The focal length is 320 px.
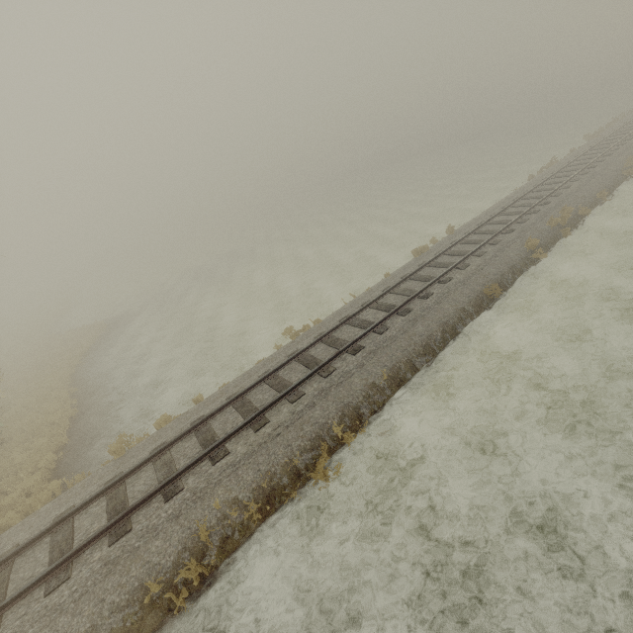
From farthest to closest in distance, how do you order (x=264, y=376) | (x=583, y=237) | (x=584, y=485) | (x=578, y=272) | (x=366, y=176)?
(x=366, y=176), (x=583, y=237), (x=578, y=272), (x=264, y=376), (x=584, y=485)

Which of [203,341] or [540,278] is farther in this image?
[203,341]

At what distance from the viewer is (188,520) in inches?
307

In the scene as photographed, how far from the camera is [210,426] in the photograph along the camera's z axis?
408 inches

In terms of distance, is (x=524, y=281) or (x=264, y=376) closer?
(x=264, y=376)

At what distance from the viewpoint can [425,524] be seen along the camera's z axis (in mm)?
6902

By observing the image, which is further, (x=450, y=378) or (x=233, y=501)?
(x=450, y=378)

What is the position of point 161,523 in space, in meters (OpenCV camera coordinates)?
(-3.85, 5.16, 7.88)

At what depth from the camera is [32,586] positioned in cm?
729

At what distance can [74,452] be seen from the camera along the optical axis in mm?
13023

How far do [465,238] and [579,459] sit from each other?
1276 centimetres

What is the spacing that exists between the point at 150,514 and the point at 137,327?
20828 millimetres

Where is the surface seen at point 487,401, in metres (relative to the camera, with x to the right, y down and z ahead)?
(5.02, 2.49, 9.32)

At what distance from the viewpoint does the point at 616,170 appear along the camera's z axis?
19.8 meters

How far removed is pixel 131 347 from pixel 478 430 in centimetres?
2212

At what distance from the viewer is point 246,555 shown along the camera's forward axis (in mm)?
7363

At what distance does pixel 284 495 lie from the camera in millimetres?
8094

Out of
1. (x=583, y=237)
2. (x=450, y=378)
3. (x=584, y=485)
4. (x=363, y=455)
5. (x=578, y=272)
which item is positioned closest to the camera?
(x=584, y=485)

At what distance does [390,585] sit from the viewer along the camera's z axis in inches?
242
